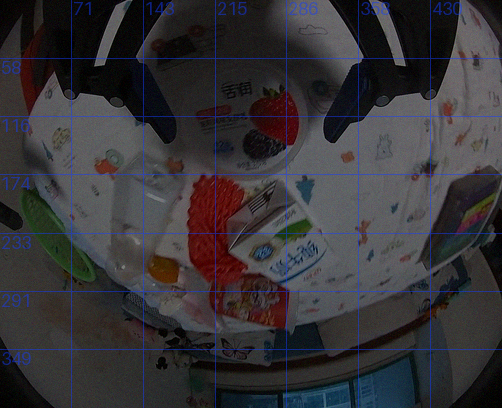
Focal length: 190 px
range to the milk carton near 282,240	148 mm
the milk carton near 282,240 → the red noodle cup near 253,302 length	116 mm
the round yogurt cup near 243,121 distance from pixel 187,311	270 mm
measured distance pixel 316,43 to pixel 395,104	90 mm
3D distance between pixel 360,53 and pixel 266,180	138 mm
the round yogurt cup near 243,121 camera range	122 mm
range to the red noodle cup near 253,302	211 mm
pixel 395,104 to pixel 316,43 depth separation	21 mm
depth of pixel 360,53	101 mm
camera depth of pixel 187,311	240 mm
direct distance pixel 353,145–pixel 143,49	191 mm
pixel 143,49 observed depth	98 mm
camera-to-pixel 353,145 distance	149 mm
